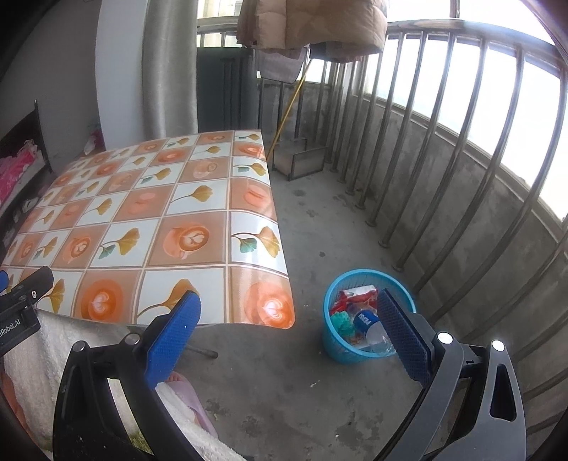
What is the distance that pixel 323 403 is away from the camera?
1.559 feet

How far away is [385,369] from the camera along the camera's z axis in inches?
21.43

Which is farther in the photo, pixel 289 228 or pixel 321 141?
pixel 321 141

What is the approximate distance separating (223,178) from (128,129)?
902 mm

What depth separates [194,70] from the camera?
2.309 ft

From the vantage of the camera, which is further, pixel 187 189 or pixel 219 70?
pixel 219 70

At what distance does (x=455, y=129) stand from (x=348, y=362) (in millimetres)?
888

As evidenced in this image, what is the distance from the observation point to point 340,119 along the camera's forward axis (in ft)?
4.39

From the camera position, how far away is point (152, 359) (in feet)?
0.19

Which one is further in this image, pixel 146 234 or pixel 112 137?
pixel 112 137

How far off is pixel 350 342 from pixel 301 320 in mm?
199

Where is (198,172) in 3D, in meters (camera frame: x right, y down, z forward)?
(-0.171, -0.117, 0.378)

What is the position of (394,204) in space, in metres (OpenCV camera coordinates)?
(0.531, -0.150, 0.996)

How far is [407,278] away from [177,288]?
89.7 cm

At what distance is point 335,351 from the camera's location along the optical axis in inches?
20.53

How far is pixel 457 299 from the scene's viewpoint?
1.721 ft

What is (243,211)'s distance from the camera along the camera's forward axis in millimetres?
301

